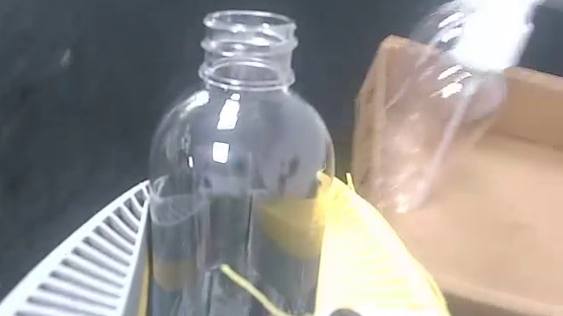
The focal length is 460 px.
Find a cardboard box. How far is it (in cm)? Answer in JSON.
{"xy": [489, 235], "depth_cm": 26.5}
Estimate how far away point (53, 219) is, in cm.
24.1
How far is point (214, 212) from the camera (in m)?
0.10
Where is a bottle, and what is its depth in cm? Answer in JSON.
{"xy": [241, 152], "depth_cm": 9.5}
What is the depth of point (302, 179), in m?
0.10
